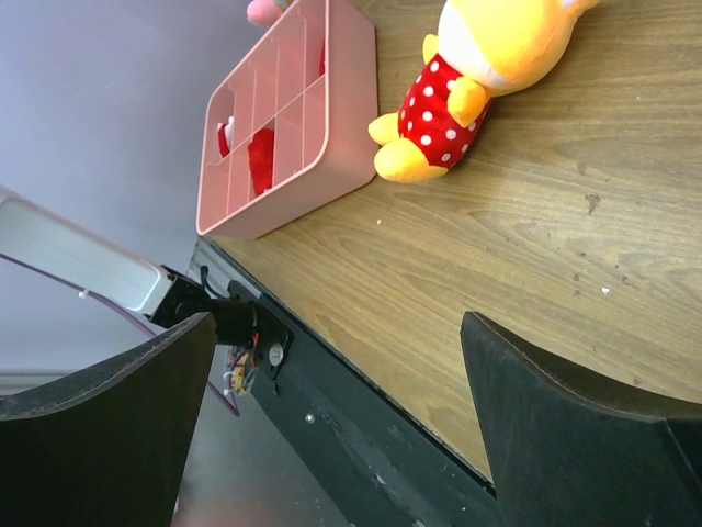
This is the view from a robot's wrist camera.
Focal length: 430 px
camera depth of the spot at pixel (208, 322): 0.147 m
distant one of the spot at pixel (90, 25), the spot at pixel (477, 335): the spot at pixel (90, 25)
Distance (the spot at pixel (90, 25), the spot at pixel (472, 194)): 0.622 m
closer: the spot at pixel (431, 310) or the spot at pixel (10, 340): the spot at pixel (431, 310)
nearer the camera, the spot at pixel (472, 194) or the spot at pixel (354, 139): the spot at pixel (472, 194)
